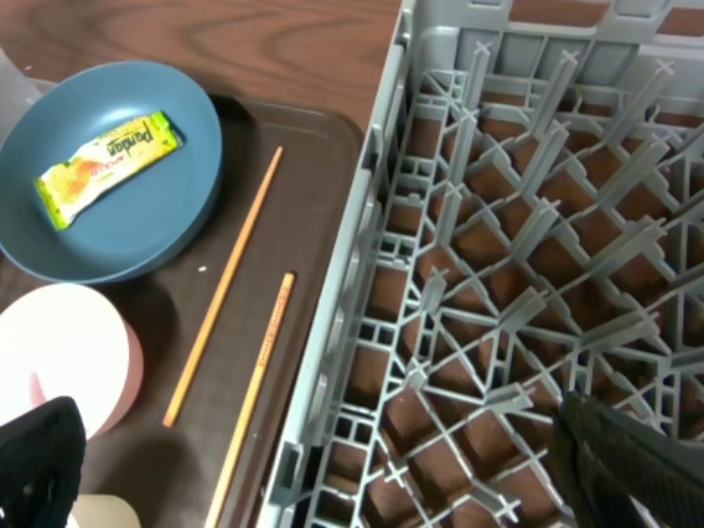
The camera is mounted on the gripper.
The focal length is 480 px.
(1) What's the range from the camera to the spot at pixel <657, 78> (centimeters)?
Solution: ~32.4 centimeters
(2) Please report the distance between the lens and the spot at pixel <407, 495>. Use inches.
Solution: ~12.2 inches
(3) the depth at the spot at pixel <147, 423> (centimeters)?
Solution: ~33.7 centimeters
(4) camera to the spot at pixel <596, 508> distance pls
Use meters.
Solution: ~0.087 meters
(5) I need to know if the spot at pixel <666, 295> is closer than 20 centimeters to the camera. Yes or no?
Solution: no
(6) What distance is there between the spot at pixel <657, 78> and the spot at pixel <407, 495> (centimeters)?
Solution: ~31.5 centimeters
